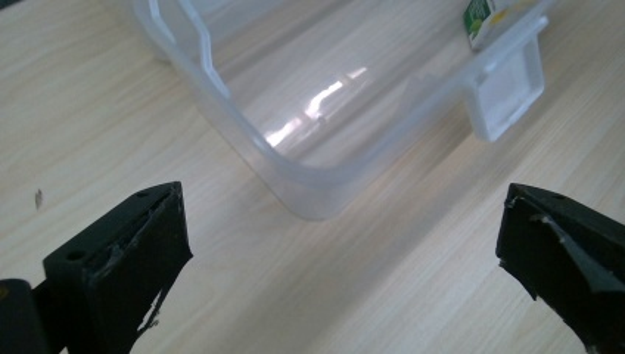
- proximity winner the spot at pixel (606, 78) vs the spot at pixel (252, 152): the spot at pixel (252, 152)
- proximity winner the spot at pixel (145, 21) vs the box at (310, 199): the box at (310, 199)
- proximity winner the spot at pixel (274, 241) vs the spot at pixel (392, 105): the spot at pixel (274, 241)
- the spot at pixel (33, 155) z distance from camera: 0.26 m
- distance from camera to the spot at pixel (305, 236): 0.24 m
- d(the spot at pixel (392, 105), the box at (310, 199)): 0.12 m
